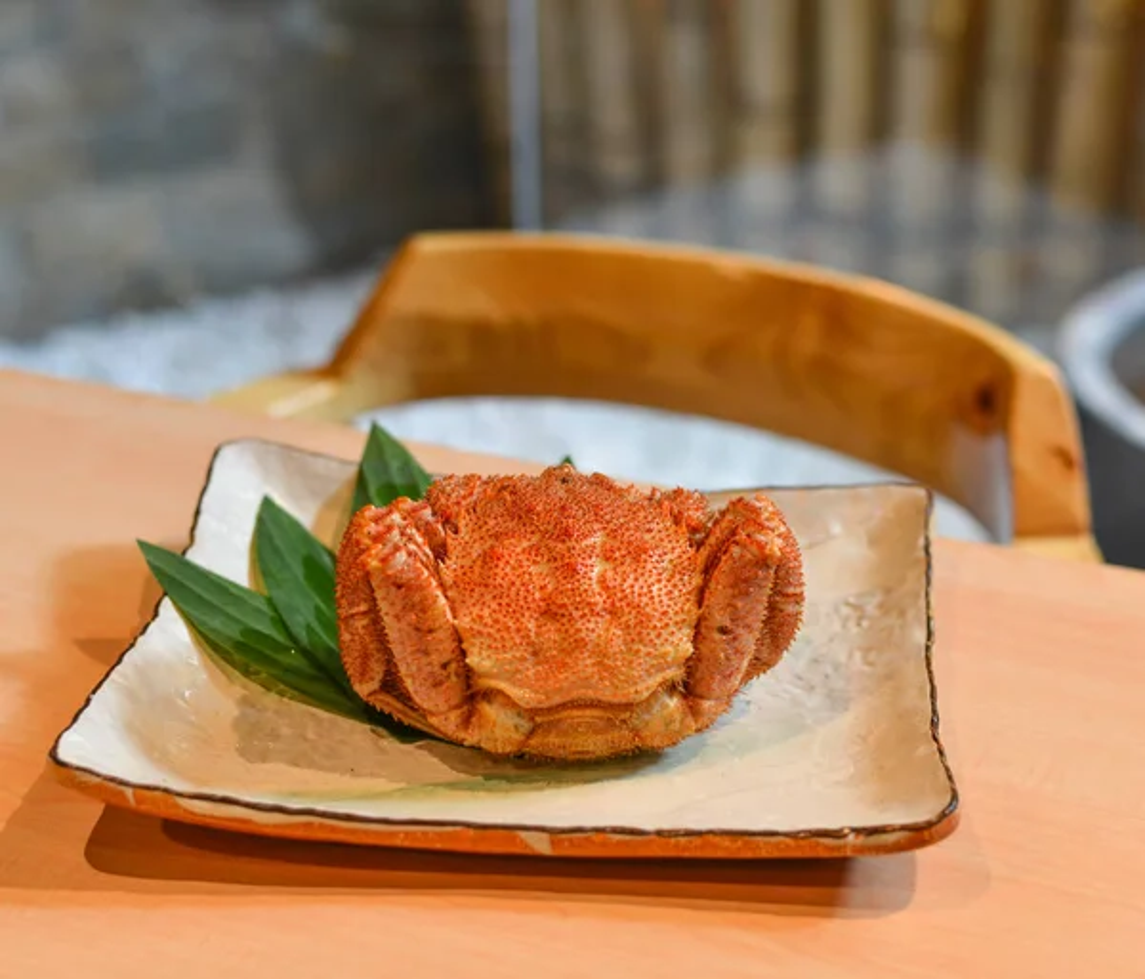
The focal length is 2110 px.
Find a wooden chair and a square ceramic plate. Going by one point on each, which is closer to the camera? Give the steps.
Wooden chair: pixel (722, 363), depth ≈ 120.6 cm
Square ceramic plate: pixel (678, 800), depth ≈ 72.9 cm
Compare the depths: 72.9 < 120.6
Closer to the camera: square ceramic plate
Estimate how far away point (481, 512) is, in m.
0.76
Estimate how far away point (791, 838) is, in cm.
69.5
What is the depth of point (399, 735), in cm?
77.0
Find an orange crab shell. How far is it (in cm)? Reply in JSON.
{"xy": [563, 611], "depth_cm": 73.5}
